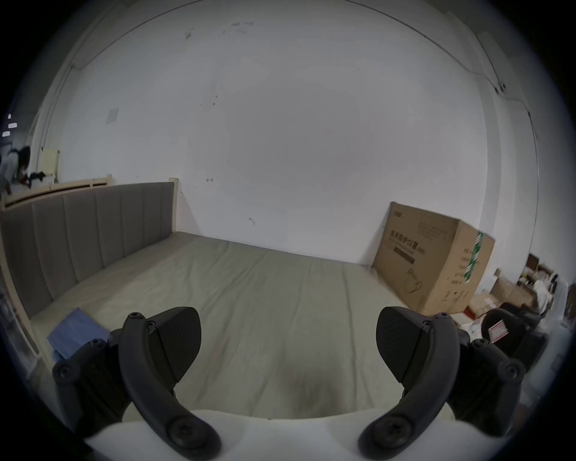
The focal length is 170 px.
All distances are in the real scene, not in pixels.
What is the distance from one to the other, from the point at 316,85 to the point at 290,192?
2.598 ft

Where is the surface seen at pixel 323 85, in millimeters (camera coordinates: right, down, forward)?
(240, -993, 868)

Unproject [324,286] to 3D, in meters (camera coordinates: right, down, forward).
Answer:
(0.177, 0.271, 0.797)

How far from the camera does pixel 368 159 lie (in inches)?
39.63

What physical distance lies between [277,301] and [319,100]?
1.20 m

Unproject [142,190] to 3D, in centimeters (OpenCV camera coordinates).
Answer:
(-78.3, -21.8, 68.4)

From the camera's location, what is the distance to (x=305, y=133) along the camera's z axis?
0.97 metres

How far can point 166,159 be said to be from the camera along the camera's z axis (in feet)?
3.22

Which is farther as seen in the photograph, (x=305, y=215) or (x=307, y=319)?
(x=305, y=215)

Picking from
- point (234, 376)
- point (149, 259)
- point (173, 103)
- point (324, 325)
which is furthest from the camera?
point (173, 103)

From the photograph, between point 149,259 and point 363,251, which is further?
point 363,251

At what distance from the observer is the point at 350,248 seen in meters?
1.17

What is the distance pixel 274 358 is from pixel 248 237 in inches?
33.67

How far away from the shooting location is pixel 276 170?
1031 millimetres

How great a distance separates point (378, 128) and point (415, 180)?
489mm

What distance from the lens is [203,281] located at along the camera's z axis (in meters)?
0.63

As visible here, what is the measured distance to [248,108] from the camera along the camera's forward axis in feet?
3.00

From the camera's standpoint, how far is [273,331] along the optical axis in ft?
1.54

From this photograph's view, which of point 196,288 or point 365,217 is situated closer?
point 196,288

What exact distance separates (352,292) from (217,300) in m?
0.62

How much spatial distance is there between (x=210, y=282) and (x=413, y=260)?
1018 mm

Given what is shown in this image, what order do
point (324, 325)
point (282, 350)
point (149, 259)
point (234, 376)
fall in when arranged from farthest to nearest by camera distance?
point (149, 259)
point (324, 325)
point (282, 350)
point (234, 376)

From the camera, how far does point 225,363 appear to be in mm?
319
